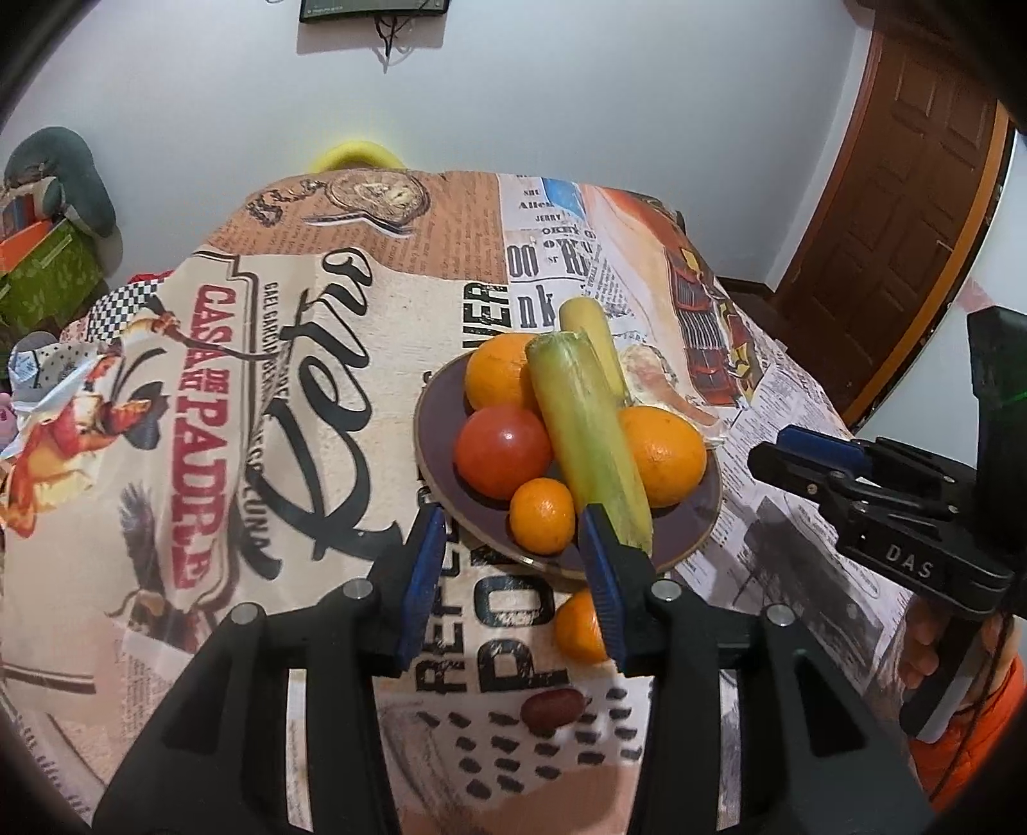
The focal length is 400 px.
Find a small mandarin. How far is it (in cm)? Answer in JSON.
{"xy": [543, 516], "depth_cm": 16.3}
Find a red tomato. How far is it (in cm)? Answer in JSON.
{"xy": [502, 451], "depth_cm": 17.8}
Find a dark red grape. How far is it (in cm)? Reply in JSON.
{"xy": [552, 708], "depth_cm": 13.2}
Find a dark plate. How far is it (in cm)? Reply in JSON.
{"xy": [690, 524], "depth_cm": 20.2}
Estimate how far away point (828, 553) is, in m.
0.216
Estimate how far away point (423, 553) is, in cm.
9.4
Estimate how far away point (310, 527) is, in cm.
17.8
